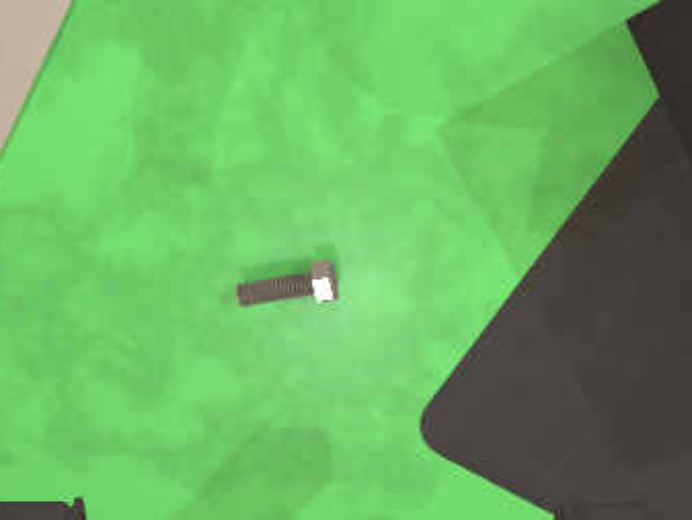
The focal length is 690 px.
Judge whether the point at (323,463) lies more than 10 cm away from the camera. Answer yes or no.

yes

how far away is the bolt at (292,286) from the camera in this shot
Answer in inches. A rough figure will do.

It's roughly 6 in from the lens.

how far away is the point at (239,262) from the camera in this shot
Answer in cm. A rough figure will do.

Maybe 17 cm.

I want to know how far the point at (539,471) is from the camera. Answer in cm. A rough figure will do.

Its depth is about 19 cm.

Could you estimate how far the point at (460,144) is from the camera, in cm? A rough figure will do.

Maybe 16 cm.

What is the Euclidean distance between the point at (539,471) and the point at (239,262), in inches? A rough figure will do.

Estimated: 4 in.

